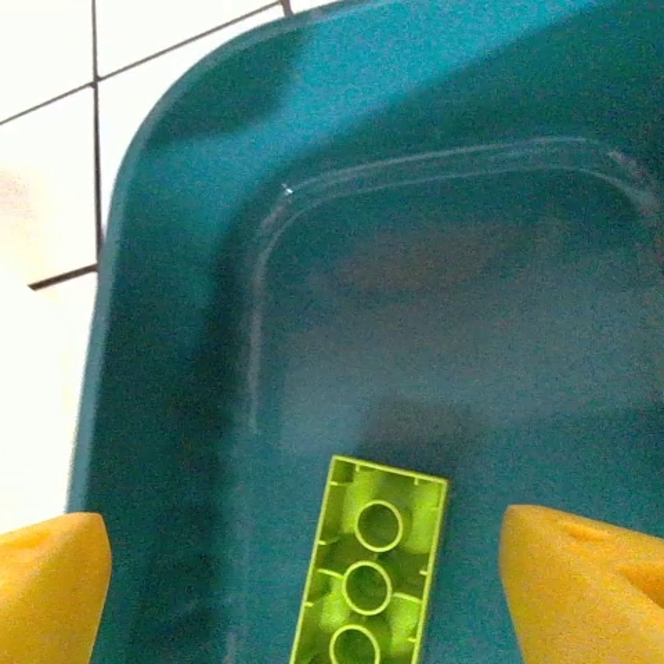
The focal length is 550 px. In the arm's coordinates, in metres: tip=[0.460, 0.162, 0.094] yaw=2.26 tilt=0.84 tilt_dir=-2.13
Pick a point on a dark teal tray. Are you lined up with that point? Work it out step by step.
Dark teal tray: at (497, 314)
Going straight down, the gripper lands at: (375, 531)
Offset right in the picture ≈ 0.038 m
Offset up in the picture ≈ 0.062 m
Picture right, in the arm's axes = (cos(yaw), sin(yaw)) = (cos(2.26), sin(2.26)) = (-0.636, 0.772)
Picture up, in the arm's axes = (-sin(yaw), cos(yaw)) = (-0.772, -0.636)
Move = offset right × picture right + offset up × picture up = 0.038 × (-0.636, 0.772) + 0.062 × (-0.772, -0.636) = (-0.072, -0.010) m
Target = tip + move = (0.460, 0.162) + (-0.072, -0.010) = (0.388, 0.152) m
Distance to move = √((-0.072)² + (-0.010)²) = 0.073 m
Lined up (within 0.02 m)? 0.073 ≥ 0.02, so no
